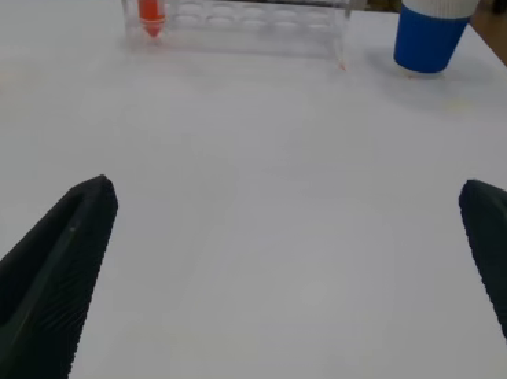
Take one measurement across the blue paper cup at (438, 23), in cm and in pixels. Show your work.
Physical span ≈ 6.2 cm
Edge pixels: (400, 17), (463, 27)
Apparent span = √((463 - 400)² + (27 - 17)²) = 64 px
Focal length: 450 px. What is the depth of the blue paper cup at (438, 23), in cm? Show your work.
Distance = focal length · physical span / apparent span = 450 · 6.2 / 64 = 43.6 cm
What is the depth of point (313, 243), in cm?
30.9
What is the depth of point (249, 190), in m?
0.344
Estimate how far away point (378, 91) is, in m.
0.467
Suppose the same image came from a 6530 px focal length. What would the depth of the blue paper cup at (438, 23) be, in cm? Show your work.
Distance = focal length · physical span / apparent span = 6530 · 6.2 / 64 = 632.6 cm
